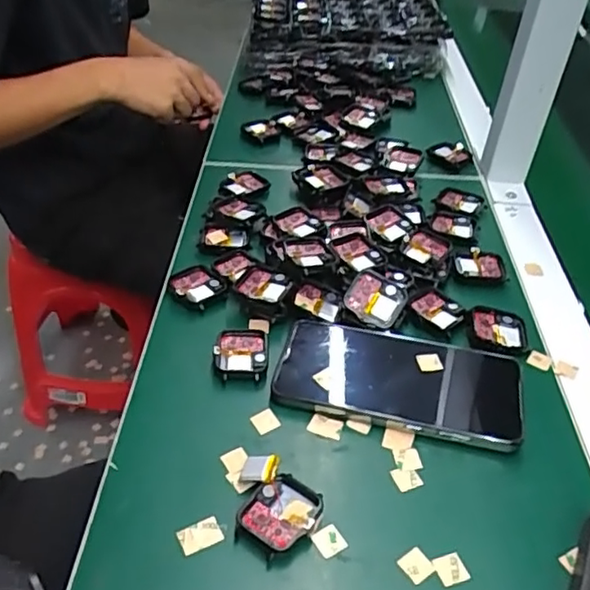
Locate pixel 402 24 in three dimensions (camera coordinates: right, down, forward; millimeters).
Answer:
(156, -391, 894)

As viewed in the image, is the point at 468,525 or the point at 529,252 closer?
the point at 468,525

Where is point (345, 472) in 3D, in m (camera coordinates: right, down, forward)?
(0.031, 0.109, 0.377)

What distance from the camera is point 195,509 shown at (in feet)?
1.161

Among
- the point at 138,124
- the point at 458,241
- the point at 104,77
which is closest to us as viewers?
the point at 458,241

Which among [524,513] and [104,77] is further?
[104,77]

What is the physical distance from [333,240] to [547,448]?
22.9 cm

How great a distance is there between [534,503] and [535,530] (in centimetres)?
1.9

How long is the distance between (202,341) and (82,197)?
18.85 inches

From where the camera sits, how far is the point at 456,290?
20.11 inches

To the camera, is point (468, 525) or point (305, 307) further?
point (305, 307)

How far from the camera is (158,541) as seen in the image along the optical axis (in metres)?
0.338

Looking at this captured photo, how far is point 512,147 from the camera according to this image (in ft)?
2.055

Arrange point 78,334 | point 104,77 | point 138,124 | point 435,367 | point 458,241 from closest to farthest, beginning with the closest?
point 435,367
point 458,241
point 104,77
point 138,124
point 78,334

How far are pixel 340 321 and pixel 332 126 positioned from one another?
33.2cm

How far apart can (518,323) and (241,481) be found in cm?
24.9

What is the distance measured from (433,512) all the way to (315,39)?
0.693 m

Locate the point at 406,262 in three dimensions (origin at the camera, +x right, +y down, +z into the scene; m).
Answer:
(0.094, -0.028, 0.519)

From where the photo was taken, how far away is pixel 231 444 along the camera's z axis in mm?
391

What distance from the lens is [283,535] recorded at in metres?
0.332

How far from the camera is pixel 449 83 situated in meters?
0.855

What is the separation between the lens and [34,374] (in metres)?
1.188

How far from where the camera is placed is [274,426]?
40.3 centimetres
